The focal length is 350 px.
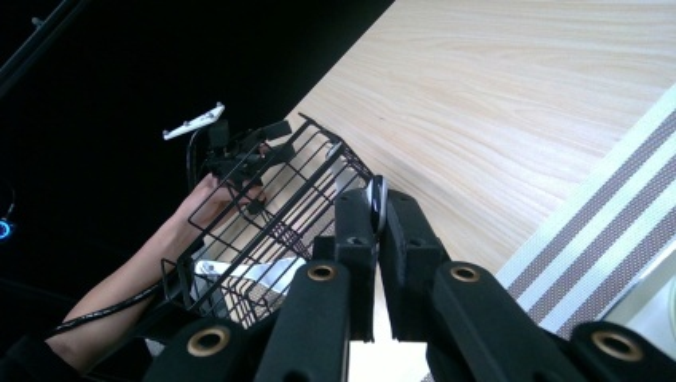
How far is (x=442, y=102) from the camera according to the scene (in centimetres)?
44.7

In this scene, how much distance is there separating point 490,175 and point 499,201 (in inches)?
1.26

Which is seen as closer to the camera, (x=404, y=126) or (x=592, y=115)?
(x=592, y=115)

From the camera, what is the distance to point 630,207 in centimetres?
26.6

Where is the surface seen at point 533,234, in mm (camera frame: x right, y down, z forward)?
(168, 38, 297)

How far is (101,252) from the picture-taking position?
1296mm

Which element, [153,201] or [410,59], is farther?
[153,201]

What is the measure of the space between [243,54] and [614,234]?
1.142 meters

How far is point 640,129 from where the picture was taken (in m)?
0.292

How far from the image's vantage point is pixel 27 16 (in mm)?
877

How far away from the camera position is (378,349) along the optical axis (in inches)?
12.64

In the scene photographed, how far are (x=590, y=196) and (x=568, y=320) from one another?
0.106 meters

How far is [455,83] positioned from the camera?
45.3cm

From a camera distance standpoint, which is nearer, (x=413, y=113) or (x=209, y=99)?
(x=413, y=113)

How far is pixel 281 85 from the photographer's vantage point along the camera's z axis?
1.252m

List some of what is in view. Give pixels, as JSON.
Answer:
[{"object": "thin spoon handle", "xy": [378, 198]}]

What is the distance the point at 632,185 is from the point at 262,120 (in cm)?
116.6

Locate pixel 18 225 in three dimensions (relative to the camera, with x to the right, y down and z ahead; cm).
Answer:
(-103.1, 11.1, 111.2)
